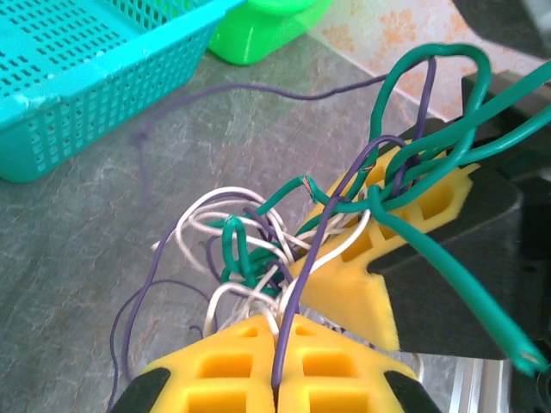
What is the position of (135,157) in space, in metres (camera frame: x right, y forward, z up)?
(-0.116, 0.288, 0.042)

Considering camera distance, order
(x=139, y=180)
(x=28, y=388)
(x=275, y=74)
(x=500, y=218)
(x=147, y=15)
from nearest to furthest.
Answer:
(x=500, y=218)
(x=28, y=388)
(x=139, y=180)
(x=147, y=15)
(x=275, y=74)

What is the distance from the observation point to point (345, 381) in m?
0.060

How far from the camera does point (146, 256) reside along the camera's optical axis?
0.248m

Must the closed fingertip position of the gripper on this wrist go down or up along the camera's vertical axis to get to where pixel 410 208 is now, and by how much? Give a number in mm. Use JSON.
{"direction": "up", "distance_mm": 34}

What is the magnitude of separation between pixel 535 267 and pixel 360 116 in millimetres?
357

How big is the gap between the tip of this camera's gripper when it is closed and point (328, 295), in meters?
0.021

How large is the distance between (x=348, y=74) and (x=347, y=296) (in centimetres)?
42.2

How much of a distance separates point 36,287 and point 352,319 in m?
0.210

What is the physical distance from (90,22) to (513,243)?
415 mm

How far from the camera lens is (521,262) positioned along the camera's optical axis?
0.271 ft

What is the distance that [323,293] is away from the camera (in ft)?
0.349

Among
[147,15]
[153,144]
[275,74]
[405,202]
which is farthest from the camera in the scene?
[275,74]

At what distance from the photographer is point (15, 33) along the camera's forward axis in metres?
0.312

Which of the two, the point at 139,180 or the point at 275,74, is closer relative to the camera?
the point at 139,180

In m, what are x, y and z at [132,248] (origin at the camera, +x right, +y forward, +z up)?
(-0.102, 0.248, -0.030)

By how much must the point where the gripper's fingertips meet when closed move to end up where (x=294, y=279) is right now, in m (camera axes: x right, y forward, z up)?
(0.006, 0.010, 0.013)

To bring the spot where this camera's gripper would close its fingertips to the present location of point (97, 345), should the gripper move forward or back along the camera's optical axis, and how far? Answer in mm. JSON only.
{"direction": "forward", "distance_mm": 117}

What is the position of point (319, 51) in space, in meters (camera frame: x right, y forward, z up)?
(0.067, 0.465, 0.215)

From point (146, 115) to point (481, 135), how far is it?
28.6cm

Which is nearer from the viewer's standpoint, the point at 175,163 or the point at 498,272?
the point at 498,272

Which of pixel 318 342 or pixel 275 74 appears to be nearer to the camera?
pixel 318 342

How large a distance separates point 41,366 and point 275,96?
0.321 metres

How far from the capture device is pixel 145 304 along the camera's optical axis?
0.231 metres

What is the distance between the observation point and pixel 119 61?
193 mm

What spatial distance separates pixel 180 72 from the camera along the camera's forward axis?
30.8 cm

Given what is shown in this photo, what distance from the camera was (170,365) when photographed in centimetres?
6.6
